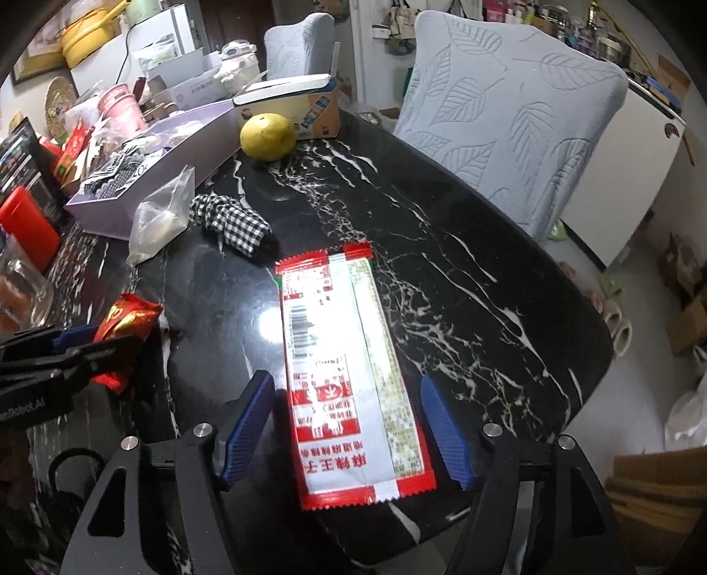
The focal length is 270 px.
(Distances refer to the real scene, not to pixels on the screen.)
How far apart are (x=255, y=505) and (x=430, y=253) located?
0.568ft

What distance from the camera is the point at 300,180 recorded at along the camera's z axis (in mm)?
224

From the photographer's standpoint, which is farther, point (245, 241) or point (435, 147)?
point (435, 147)

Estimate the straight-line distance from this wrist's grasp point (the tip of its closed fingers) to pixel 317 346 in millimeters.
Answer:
22

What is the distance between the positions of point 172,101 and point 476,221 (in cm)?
70.1

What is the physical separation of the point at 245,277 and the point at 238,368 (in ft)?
0.203

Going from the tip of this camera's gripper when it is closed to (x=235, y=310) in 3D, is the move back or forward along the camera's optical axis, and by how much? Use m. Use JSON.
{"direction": "forward", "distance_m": 0.025}

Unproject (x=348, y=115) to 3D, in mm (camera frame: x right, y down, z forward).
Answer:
(1, -261, 317)

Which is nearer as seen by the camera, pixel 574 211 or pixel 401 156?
pixel 401 156

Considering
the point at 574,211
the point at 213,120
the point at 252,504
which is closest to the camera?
the point at 252,504

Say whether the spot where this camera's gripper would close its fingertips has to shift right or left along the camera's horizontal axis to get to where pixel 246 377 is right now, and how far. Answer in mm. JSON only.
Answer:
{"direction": "left", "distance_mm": 54}

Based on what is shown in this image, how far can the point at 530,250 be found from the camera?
0.164m

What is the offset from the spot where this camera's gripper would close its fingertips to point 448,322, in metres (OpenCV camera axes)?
(0.053, -0.025, 0.010)

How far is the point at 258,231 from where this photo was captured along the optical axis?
16.1cm

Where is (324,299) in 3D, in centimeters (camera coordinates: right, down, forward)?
(-1.3, -0.1, 14.5)

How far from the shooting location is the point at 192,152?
219 millimetres

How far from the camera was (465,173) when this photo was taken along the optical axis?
409mm

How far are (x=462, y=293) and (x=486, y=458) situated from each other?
104 mm

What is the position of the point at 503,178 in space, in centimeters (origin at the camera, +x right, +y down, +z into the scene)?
(25.4, -20.0, 35.8)

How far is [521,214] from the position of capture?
35.3cm

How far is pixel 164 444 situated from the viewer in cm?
6.4

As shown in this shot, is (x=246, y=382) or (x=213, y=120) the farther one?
(x=213, y=120)

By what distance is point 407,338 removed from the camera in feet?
0.448

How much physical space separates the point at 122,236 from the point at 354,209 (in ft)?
0.809

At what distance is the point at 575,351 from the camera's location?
120 mm

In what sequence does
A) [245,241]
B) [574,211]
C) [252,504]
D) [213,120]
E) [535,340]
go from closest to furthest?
[252,504] → [535,340] → [245,241] → [213,120] → [574,211]

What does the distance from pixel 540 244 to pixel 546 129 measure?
19.0cm
